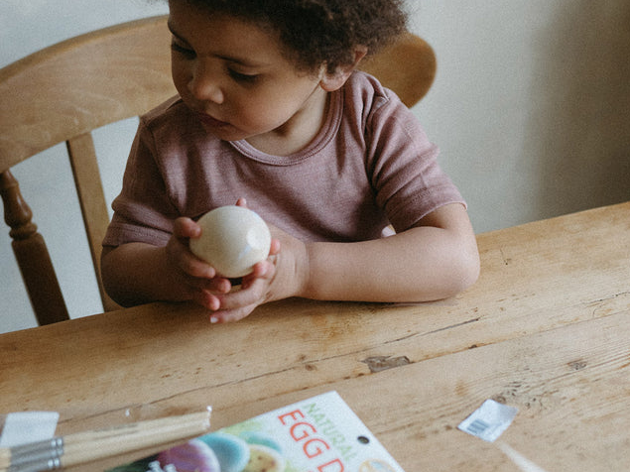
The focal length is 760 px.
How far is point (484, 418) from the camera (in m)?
0.603
